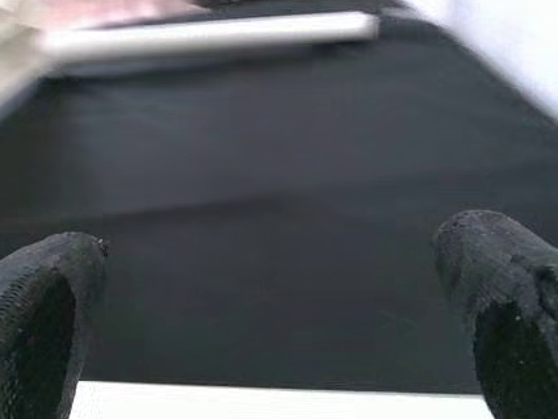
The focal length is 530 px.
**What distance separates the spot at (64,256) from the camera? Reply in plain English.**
It's about 81 mm away.

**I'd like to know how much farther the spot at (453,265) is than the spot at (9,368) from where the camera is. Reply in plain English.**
I'd say 33 mm.

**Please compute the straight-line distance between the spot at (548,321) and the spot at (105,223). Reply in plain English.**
Roughly 294 mm in a straight line.

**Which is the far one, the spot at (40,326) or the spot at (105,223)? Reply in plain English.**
The spot at (105,223), by depth.

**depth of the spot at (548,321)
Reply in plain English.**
Around 70 mm.

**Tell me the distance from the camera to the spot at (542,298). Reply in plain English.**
Maybe 72 mm.

